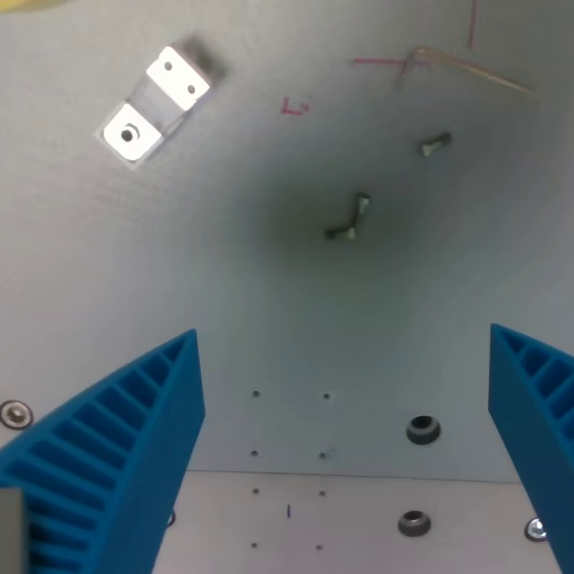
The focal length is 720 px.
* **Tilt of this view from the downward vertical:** 22 deg
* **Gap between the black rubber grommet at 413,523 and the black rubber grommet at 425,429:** 4.3 cm
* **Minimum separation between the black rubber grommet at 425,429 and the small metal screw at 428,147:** 13.8 cm
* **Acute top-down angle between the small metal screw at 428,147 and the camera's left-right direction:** 27 deg
